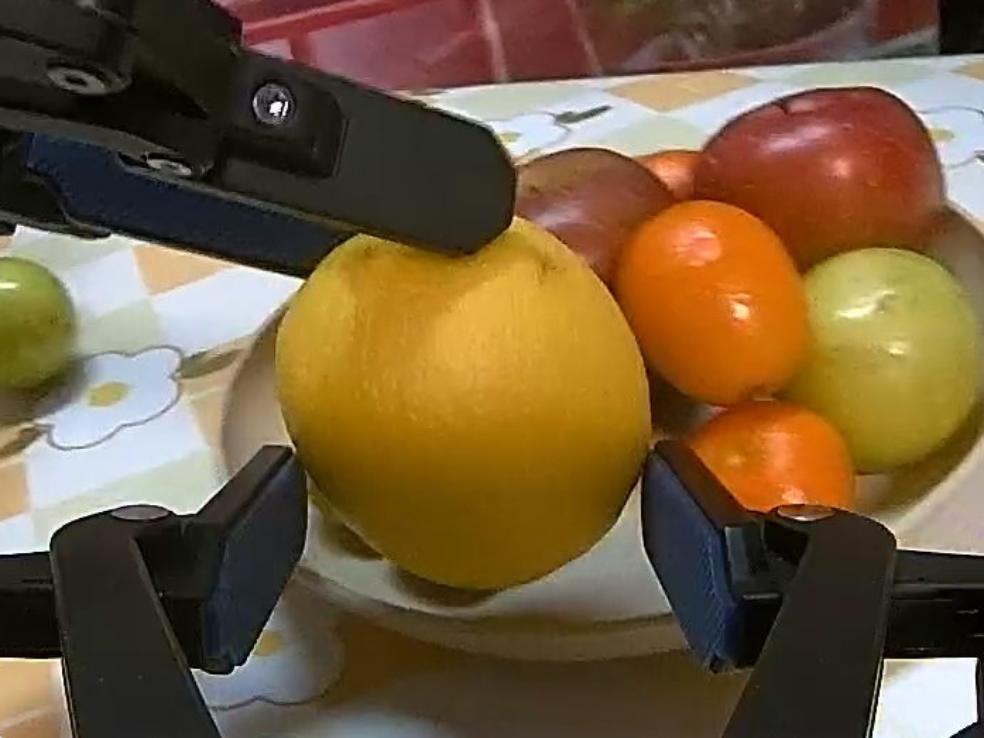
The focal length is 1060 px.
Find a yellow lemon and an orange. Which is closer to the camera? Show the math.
Yellow lemon: at (463, 404), depth ~ 12.6 cm
Orange: at (706, 284), depth ~ 19.0 cm
Comparison: 12.6 < 19.0
Answer: yellow lemon
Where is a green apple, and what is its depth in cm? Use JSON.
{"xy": [894, 378], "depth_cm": 19.1}
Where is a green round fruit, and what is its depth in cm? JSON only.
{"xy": [9, 315], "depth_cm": 31.1}
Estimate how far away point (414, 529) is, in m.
0.13
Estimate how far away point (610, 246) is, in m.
0.22
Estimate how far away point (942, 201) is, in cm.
24.2
